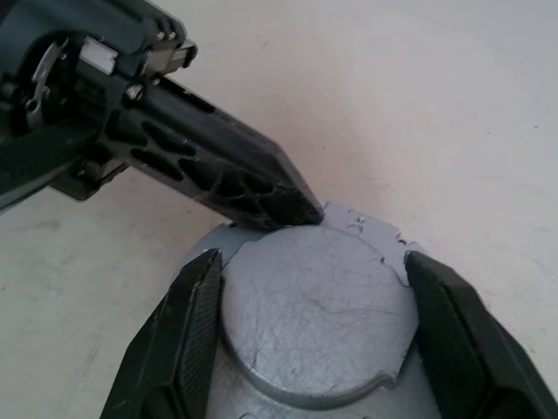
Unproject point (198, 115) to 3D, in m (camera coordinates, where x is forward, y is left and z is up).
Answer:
(0.095, 0.022, 0.026)

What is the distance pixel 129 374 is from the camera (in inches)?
2.47

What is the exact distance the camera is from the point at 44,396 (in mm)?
103

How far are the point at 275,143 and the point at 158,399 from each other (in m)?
0.071

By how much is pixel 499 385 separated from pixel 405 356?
2.5 cm

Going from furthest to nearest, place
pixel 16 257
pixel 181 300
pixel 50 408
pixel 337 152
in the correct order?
pixel 337 152
pixel 16 257
pixel 50 408
pixel 181 300

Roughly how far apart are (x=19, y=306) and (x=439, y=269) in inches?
5.37

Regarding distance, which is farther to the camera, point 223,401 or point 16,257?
point 16,257

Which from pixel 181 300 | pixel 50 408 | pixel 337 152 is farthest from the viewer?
pixel 337 152

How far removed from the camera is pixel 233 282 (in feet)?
0.310

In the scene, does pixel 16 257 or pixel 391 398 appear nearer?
pixel 391 398

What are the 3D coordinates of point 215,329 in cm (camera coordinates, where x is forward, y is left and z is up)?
(8.7, 1.6, -3.0)

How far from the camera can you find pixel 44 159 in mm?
79

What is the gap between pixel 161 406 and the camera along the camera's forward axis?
62mm

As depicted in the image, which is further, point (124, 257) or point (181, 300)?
point (124, 257)

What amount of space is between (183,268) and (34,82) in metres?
0.059

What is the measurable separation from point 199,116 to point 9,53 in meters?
0.045

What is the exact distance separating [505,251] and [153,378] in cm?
13.5

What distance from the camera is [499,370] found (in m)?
0.063

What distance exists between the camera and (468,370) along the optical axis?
67 millimetres

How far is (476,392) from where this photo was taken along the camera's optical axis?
6.5 centimetres

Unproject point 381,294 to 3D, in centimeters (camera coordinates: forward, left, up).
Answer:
(9.2, -2.7, -2.2)

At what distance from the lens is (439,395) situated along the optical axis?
3.02 inches
